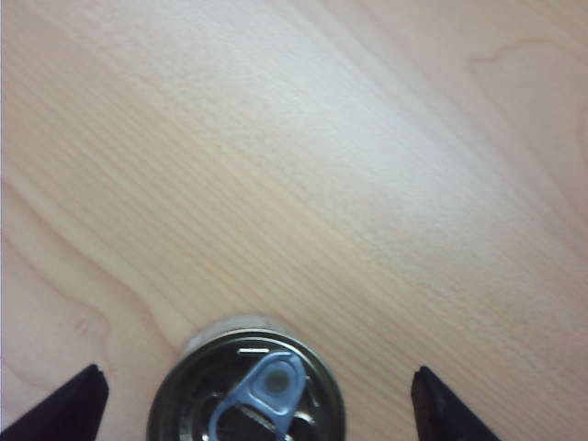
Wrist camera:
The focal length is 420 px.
Question: Distance of pixel (357, 310) from the lens? No need to be exact. Don't use digits.
Answer: Sixteen centimetres.

Question: Depth-wise, which is further back, pixel (400, 107) or pixel (44, 187)?
Answer: Pixel (400, 107).

Question: In this picture, how far from the camera is pixel (247, 56)? No need to be exact. Don't use digits.
Answer: Sixteen centimetres.

Question: Please tell me the depth of pixel (287, 345) as seen from the camera. No need to be exact. Don't use digits.
Answer: Twelve centimetres.

Question: For this image, is pixel (163, 159) less than 10 centimetres away from the camera? Reply YES or NO.
Answer: NO.

Question: What's the camera depth reading for pixel (297, 19)? No need to be exact. Don't use digits.
Answer: Seventeen centimetres.

